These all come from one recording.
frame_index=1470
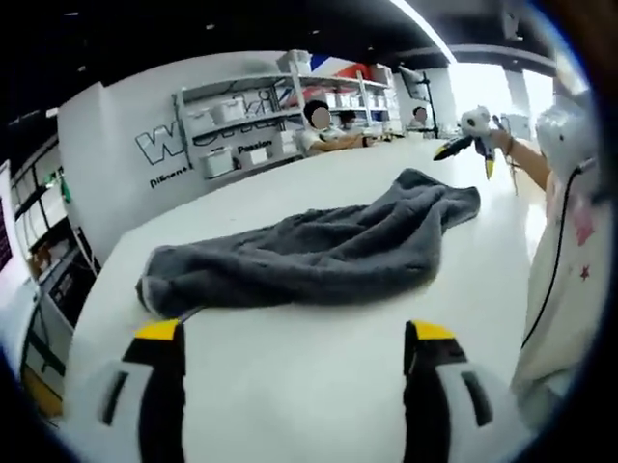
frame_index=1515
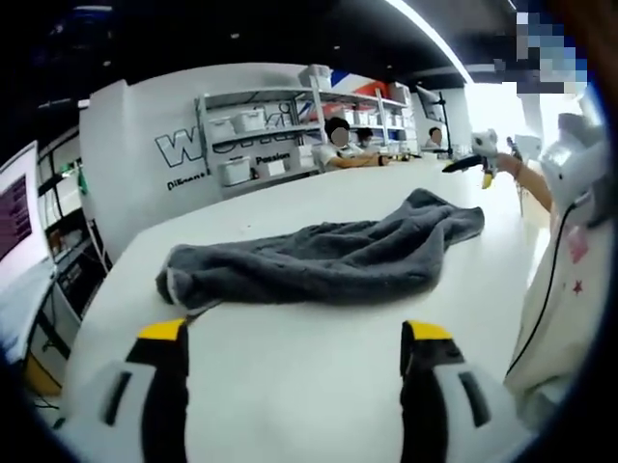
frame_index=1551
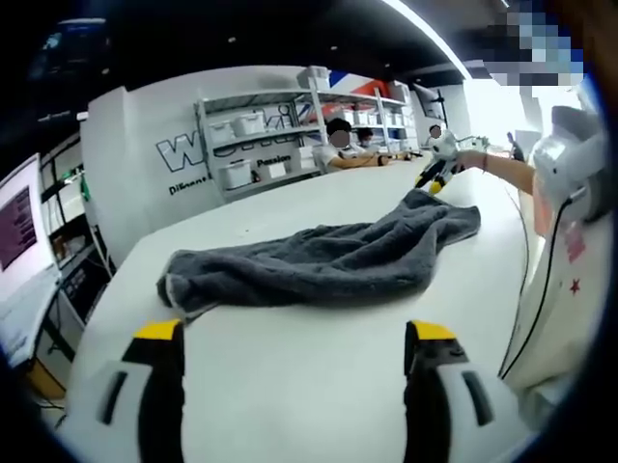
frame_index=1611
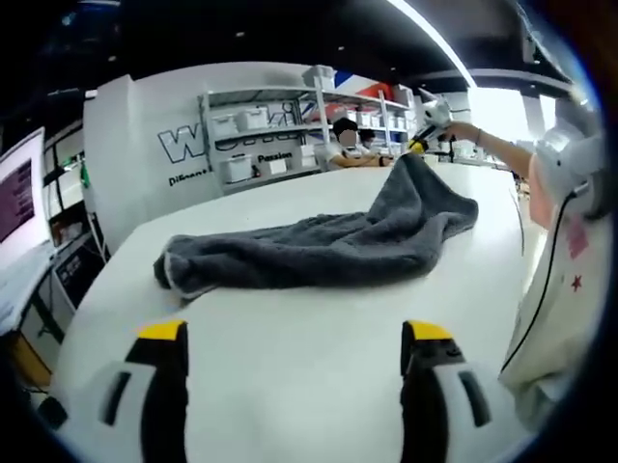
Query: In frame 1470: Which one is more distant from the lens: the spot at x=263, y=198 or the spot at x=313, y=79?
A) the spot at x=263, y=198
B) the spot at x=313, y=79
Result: B)
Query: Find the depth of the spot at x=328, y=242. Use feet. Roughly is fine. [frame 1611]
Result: 1 foot
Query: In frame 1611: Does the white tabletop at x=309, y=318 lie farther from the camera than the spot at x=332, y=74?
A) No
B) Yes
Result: A)
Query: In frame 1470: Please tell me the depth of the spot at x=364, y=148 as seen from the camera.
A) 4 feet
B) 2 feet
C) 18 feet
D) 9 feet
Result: A)
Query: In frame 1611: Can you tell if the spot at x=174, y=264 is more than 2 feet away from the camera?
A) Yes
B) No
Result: B)
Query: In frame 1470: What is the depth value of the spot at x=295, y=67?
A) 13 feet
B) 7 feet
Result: B)
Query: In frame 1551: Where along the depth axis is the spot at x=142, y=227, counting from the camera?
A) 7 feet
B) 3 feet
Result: A)
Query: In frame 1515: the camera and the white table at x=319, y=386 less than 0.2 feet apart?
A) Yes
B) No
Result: B)
